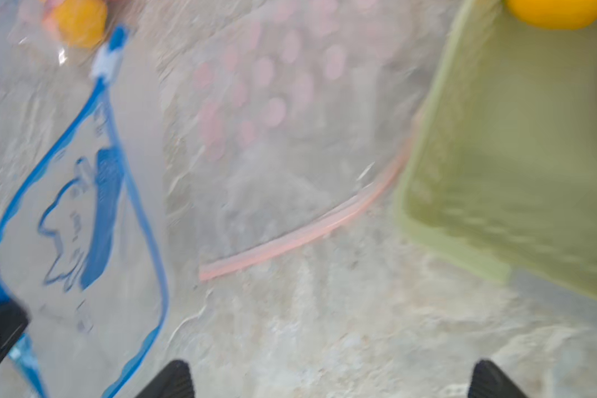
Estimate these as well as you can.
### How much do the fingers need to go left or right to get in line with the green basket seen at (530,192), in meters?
Right 0.135 meters

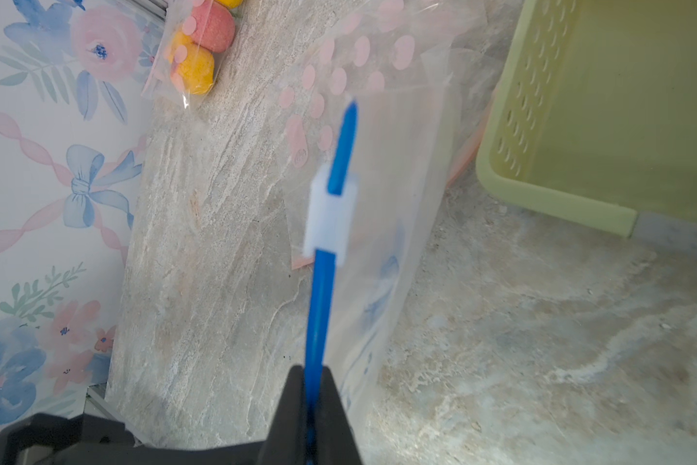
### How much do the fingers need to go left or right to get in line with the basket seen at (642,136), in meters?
Right 0.199 meters

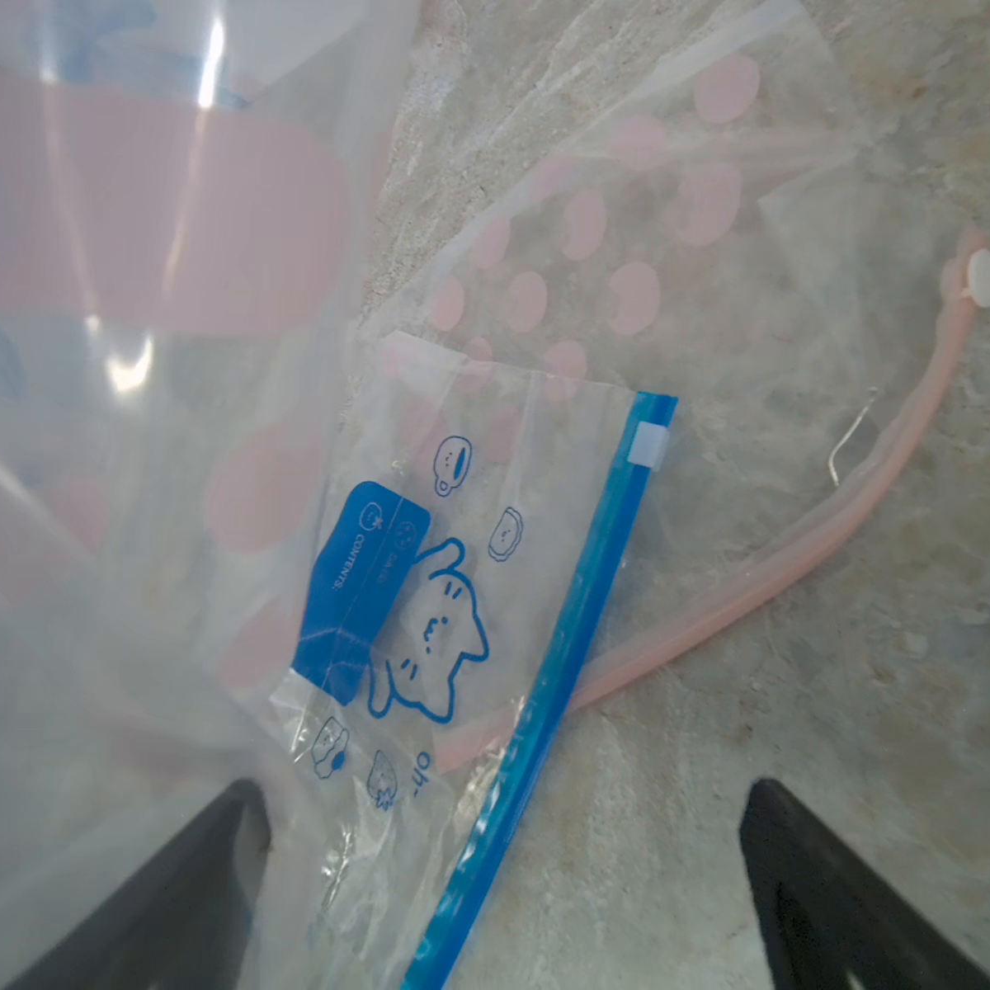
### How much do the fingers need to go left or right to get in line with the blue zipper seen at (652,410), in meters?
Right 0.051 meters

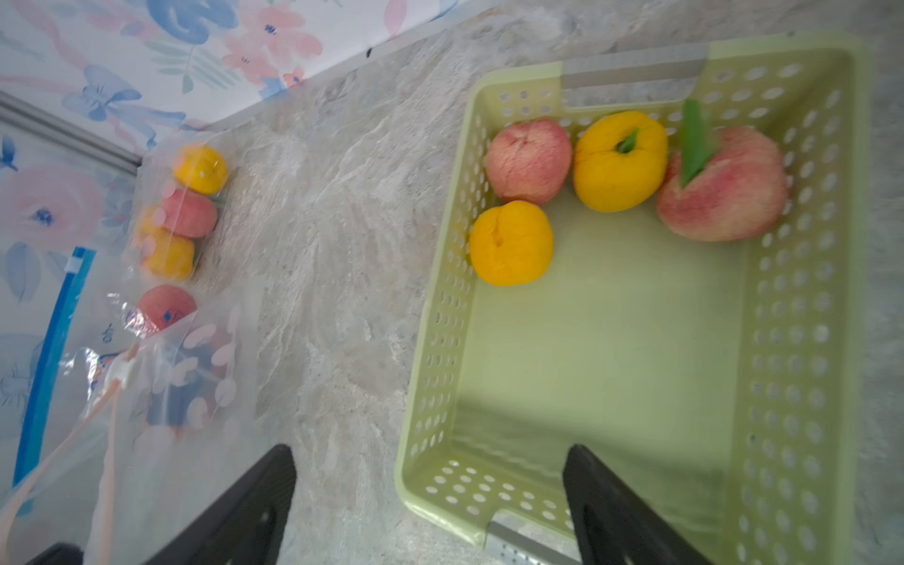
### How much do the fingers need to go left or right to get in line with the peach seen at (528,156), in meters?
Right 0.075 meters

